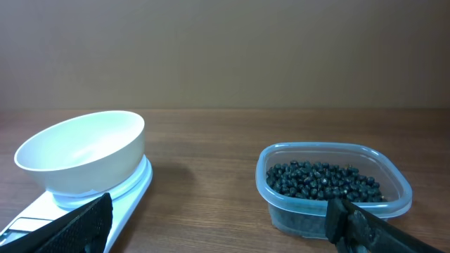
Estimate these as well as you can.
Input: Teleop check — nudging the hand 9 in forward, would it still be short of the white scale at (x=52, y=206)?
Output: Nope
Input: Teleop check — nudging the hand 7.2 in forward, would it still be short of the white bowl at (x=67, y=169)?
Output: Nope
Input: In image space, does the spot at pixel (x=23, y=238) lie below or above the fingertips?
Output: In the frame, the spot at pixel (x=23, y=238) is below the fingertips.
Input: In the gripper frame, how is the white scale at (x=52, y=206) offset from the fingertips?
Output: It's 239 mm left, 162 mm down and 167 mm forward in the gripper's frame.
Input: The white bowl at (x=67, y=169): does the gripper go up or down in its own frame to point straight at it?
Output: In the gripper's own frame, the vertical direction toward the white bowl at (x=67, y=169) is down.
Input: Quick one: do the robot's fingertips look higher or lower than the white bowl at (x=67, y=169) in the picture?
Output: The robot's fingertips are lower in the picture.
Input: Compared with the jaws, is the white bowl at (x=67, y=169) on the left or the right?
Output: Pretty sure it's left.
